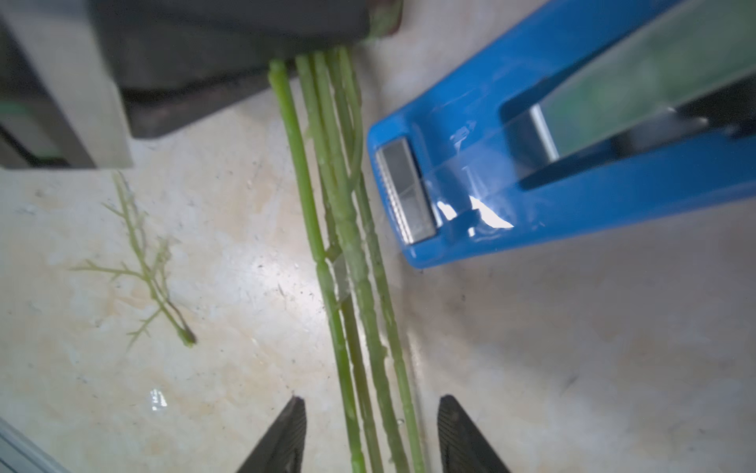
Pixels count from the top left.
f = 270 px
[request] Is the tape dispenser seen at (572,213) within 5 centimeters of the gripper's line of approach? Yes or no?
[reply] no
[request] Depth of the tape dispenser seen at (572,213) from the viewer in cm? A rough figure will do.
[reply] 7
